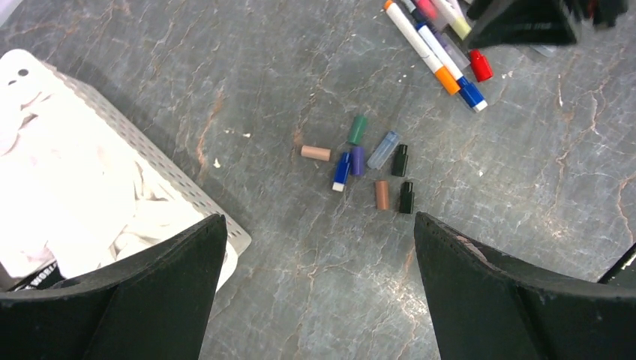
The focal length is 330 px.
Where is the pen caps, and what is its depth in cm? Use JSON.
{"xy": [361, 160], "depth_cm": 34.5}
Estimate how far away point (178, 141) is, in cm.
37.1
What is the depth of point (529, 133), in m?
0.338
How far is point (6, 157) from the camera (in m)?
0.293
